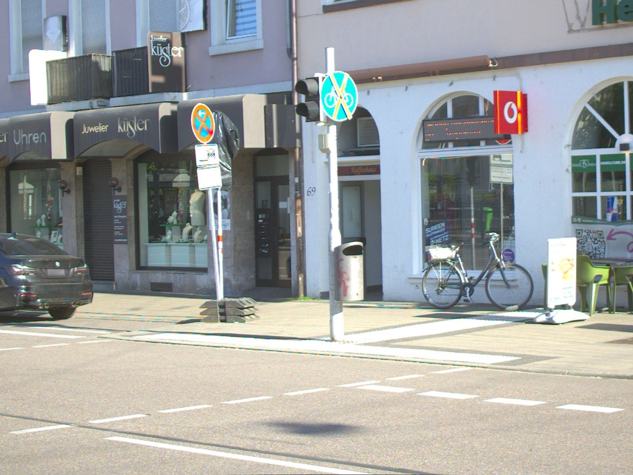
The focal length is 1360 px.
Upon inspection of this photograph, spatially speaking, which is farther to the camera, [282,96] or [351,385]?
[282,96]

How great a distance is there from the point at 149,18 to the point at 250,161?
397 centimetres

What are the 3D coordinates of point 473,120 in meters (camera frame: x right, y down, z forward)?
(2.54, -1.87, 21.86)

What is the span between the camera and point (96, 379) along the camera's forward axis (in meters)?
12.8

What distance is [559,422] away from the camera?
9.76m

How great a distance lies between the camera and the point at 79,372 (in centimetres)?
1325

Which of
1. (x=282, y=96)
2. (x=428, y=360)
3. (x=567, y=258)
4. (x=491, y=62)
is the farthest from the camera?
(x=282, y=96)

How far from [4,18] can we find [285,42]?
9.12 metres

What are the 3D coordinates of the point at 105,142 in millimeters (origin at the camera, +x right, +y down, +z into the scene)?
(-4183, -1874, 26916)

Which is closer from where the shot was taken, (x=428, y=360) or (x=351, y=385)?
(x=351, y=385)

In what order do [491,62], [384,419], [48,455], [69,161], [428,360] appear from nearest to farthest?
[48,455] < [384,419] < [428,360] < [491,62] < [69,161]

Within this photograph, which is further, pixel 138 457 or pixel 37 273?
pixel 37 273

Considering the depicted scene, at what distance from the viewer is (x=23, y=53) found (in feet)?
100.0

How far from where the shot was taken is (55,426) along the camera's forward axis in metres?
9.82

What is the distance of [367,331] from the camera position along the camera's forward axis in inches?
666

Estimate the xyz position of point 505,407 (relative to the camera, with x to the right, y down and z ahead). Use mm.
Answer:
(1484, 1323, 10639)

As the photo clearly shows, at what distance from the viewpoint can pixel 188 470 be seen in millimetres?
7979

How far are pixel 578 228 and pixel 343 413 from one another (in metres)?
11.1

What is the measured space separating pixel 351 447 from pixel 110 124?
18.5 metres

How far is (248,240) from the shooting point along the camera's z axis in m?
25.8

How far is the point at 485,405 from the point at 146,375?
12.7 ft

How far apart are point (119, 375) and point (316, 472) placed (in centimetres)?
554

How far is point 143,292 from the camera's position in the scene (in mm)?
25701
